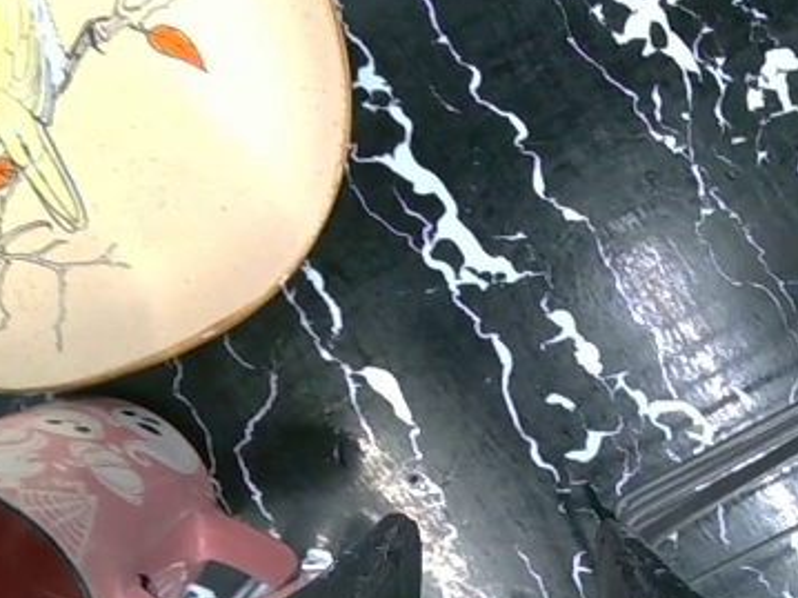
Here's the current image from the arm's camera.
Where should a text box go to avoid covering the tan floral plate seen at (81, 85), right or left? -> right
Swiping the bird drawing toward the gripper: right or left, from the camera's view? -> right
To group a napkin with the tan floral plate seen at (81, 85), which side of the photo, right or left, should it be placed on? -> left
